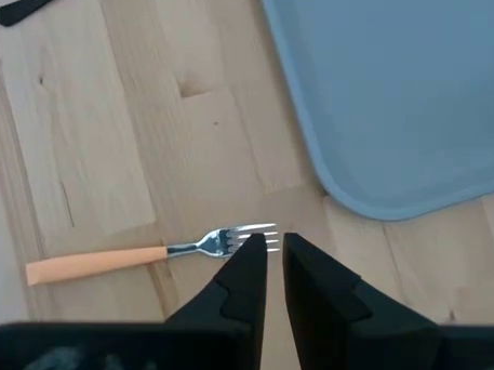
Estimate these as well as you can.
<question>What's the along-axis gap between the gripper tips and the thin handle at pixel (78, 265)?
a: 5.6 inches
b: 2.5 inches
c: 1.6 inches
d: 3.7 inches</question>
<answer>a: 5.6 inches</answer>
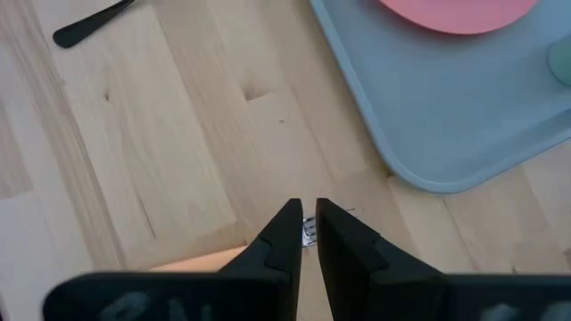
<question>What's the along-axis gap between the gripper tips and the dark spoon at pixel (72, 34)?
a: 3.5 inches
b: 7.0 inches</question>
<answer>b: 7.0 inches</answer>
